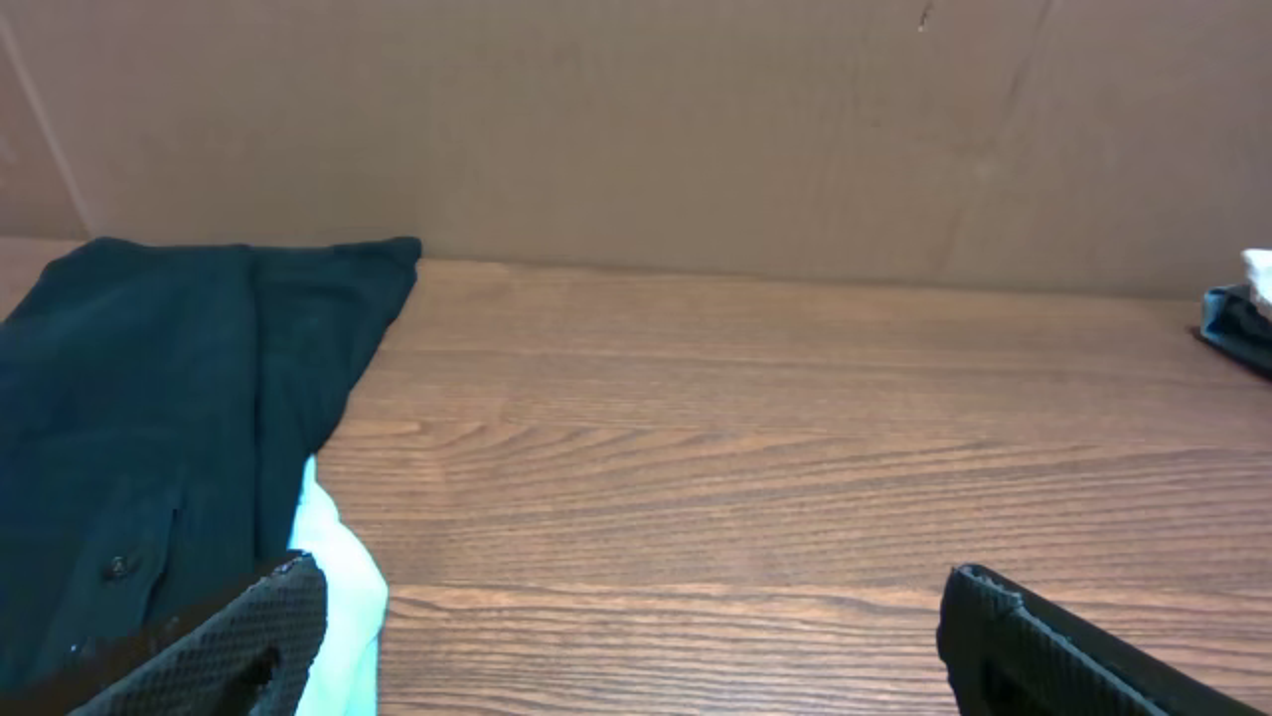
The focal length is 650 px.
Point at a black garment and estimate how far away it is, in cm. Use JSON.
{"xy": [187, 355], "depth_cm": 39.3}
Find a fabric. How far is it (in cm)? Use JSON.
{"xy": [360, 585], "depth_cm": 28.4}
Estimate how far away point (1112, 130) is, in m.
0.572
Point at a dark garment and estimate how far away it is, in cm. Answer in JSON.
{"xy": [1235, 325], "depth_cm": 57.5}
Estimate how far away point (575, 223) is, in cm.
59.9
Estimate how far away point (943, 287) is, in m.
0.654
